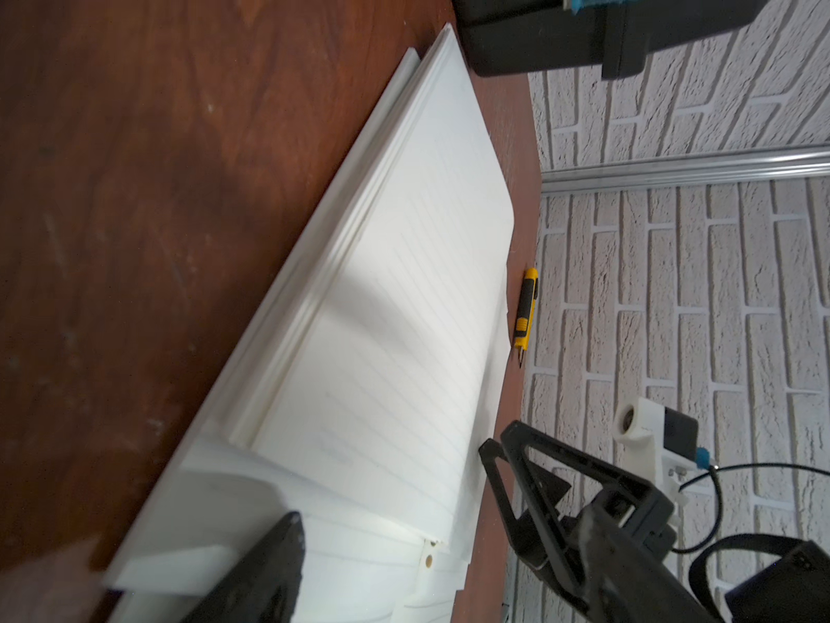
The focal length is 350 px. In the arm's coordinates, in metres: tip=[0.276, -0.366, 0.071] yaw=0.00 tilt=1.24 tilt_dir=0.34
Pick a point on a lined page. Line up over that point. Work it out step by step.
Lined page: pixel (368, 424)
Spot straight below the gripper: (305, 483)
Offset right in the picture: about 0.021 m
Offset up in the picture: about 0.012 m
Picture right, in the arm's axes = (cos(yaw), sin(yaw)) = (cos(0.00), sin(0.00)) = (1.000, 0.000)
Picture up, in the arm's axes = (-sin(yaw), cos(yaw)) = (0.000, 1.000)
Move = offset right * picture right + offset up * picture up = 0.021 * (1.000, 0.000) + 0.012 * (0.000, 1.000) = (0.021, 0.012) m
New position = tip + move = (0.276, -0.366) + (0.021, 0.012) = (0.297, -0.354) m
Length of the move = sqrt(0.021^2 + 0.012^2) = 0.024 m
Already lined up (within 0.02 m)? 0.024 >= 0.02, so no
